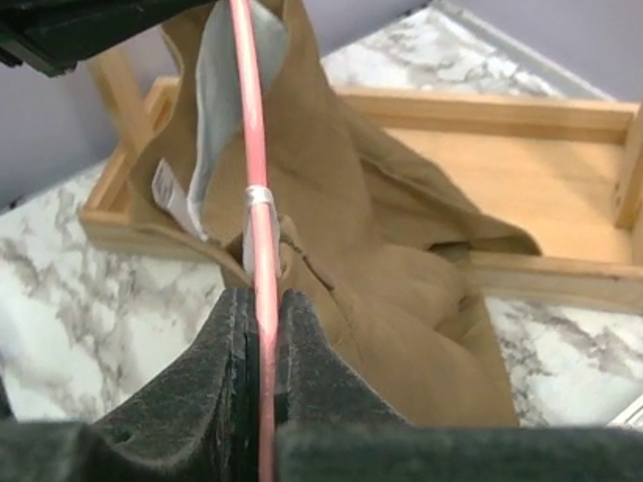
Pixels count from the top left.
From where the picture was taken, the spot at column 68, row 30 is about 0.185m away.
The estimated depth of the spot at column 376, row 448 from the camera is 0.033m.
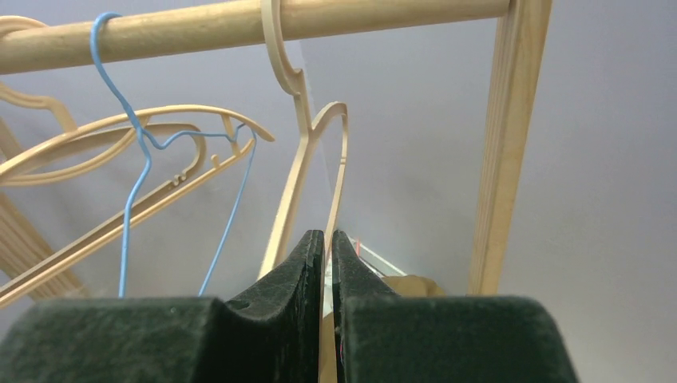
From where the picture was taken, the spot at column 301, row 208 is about 0.808m away.
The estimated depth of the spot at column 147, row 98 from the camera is 0.518m.
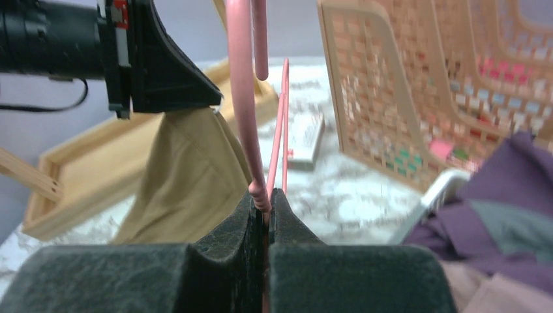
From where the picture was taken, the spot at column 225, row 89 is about 0.734m away.
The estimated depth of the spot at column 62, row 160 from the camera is 0.708m.
